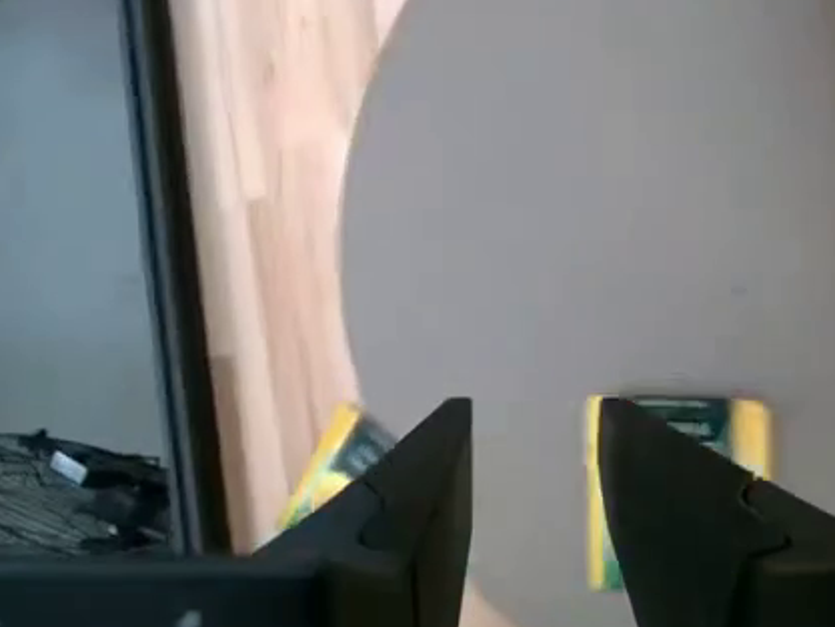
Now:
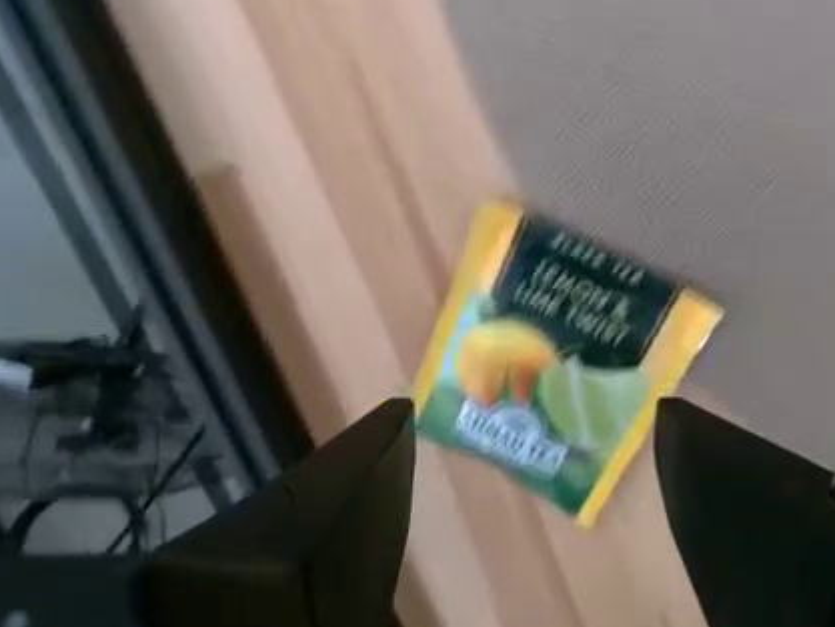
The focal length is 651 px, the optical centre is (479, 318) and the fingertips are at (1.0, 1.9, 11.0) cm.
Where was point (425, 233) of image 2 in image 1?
[314, 416]
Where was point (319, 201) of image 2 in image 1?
[267, 386]
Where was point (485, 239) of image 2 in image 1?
[339, 424]
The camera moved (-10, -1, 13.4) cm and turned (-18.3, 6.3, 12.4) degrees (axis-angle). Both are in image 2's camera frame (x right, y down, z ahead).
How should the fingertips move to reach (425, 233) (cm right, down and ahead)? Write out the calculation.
Same point in image 1: (314, 416)
Lens distortion: small
Without the rotation = (314, 416) rotated by (18.3, -6.3, -12.4) degrees = (240, 250)
Parallax in x = 240 − 425 = -185 px
Pixels from centre = 240 − 479 = -239 px
Depth = (focal length × move right − pixels from centre × move ahead) / parallax = (651 × (-10) − (-239) × 13.4) / (-185) = (-6510 − (-3202.6)) / (-185) = -3307.4 / (-185) = 17.9 cm
Right of the camera = (x − centre x) × depth / focal length = (425 − 479) × 17.9 / 651 = -1.5 cm
Down from the camera = (y − centre y) × depth / focal length = (233 − 318) × 17.9 / 651 = -2.3 cm
Offset = (right, down, depth) − fingertips = (-1.5, -2.3, 17.9) − (1.0, 1.9, 11.0) = (-2.5, -4.2, 6.9) cm
Between the fingers? no
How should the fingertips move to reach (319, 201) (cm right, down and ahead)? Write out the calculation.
Same point in image 1: (267, 386)
Lens distortion: small
Without the rotation = (267, 386) rotated by (18.3, -6.3, -12.4) degrees = (181, 231)
Parallax in x = 181 − 319 = -138 px
Pixels from centre = 181 − 479 = -298 px
Depth = (focal length × move right − pixels from centre × move ahead) / parallax = (651 × (-10) − (-298) × 13.4) / (-138) = (-6510 − (-3993.2)) / (-138) = -2516.8 / (-138) = 18.2 cm
Right of the camera = (x − centre x) × depth / focal length = (319 − 479) × 18.2 / 651 = -4.5 cm
Down from the camera = (y − centre y) × depth / focal length = (201 − 318) × 18.2 / 651 = -3.3 cm
Offset = (right, down, depth) − fingertips = (-4.5, -3.3, 18.2) − (1.0, 1.9, 11.0) = (-5.5, -5.2, 7.2) cm
Between the fingers? no
